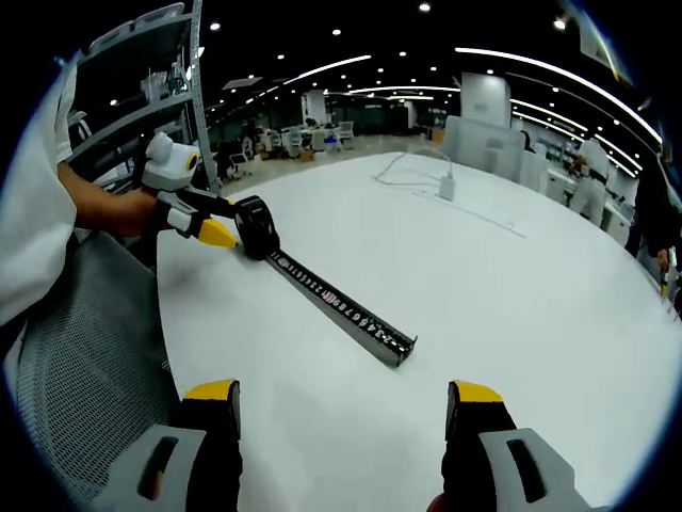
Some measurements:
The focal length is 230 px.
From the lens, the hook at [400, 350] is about 17.9 centimeters away.
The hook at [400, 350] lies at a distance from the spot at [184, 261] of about 35.5 centimeters.
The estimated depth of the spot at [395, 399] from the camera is 15.8 centimeters.
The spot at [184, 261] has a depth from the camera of 31.6 centimeters.
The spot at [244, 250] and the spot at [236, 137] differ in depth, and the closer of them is the spot at [244, 250].
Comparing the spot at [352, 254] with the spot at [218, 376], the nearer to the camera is the spot at [218, 376].
